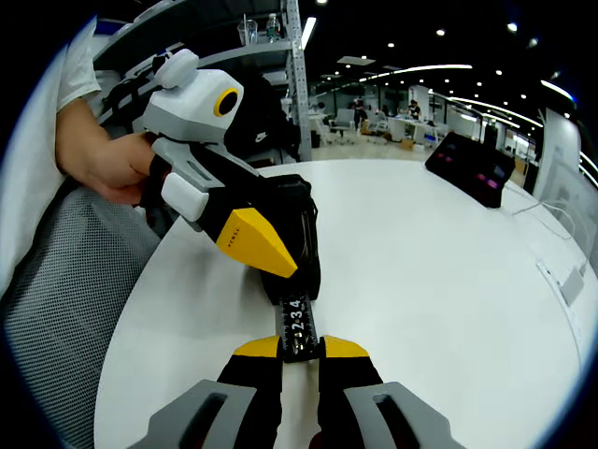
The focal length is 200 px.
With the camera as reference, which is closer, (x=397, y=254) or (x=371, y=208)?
(x=397, y=254)

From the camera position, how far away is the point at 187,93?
87mm

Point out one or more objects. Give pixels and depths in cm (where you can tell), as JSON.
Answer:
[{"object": "mesh chair", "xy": [56, 309]}, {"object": "case", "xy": [297, 235], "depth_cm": 14.2}]

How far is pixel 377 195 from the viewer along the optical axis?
314 mm

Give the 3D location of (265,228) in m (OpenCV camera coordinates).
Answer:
(-0.022, -0.006, 0.122)

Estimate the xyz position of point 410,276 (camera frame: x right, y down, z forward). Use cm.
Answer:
(10.7, 3.7, 17.0)

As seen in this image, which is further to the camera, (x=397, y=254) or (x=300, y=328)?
(x=397, y=254)

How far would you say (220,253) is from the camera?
0.225 meters

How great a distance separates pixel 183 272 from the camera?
0.201 m

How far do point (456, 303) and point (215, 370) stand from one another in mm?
211

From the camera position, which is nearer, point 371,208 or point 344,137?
point 371,208

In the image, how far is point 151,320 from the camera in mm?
145

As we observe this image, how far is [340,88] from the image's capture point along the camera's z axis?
4.296 meters

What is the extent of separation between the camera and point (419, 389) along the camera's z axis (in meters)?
0.085

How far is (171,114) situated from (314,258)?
14.7 cm

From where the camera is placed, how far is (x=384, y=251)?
205 mm

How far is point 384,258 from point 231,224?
0.516ft

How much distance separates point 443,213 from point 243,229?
0.299 metres
